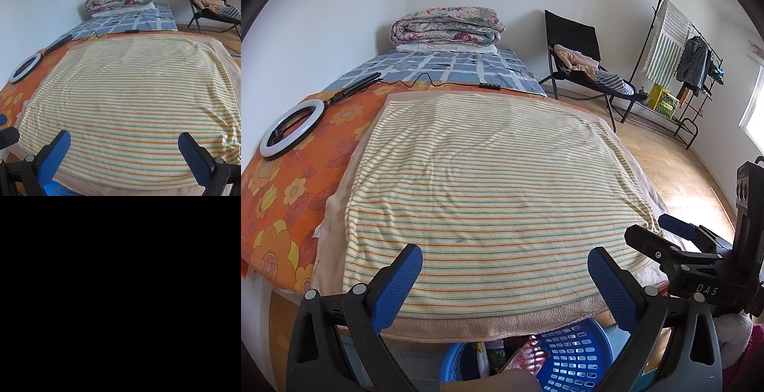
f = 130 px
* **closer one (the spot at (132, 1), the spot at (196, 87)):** the spot at (196, 87)
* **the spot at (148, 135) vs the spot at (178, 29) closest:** the spot at (148, 135)
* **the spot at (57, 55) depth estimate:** 60 centimetres
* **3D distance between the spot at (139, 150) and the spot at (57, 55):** 62 centimetres
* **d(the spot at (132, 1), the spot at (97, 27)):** 54 centimetres
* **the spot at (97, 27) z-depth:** 88 centimetres
